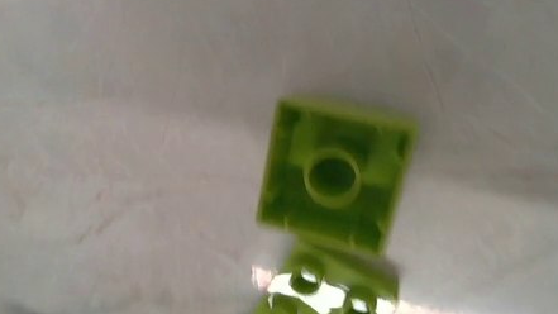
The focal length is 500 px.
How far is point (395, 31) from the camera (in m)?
0.123
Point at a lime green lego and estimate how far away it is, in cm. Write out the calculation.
Position in the image: (339, 157)
Edges: (317, 240), (351, 106)
Apparent size = sqrt((351 - 317)^2 + (240 - 106)^2) = 138 px
Real size: about 3.3 cm
Distance = focal length * real size / apparent size = 500 * 3.3 / 138 = 12.0 cm
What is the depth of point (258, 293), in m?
0.155
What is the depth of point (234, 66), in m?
0.139
